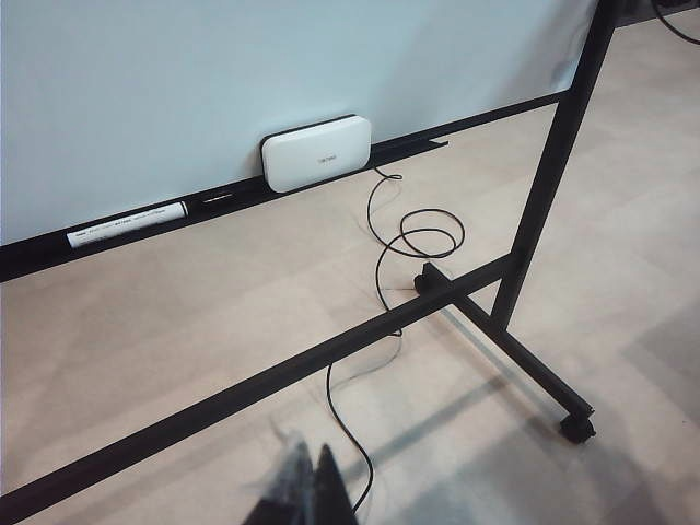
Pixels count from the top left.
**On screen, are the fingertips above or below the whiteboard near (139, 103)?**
The fingertips appear below the whiteboard near (139, 103) in the image.

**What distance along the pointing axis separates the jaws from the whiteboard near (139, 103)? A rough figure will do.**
That'd be 38cm.

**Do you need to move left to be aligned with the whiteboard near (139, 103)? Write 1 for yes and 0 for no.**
1

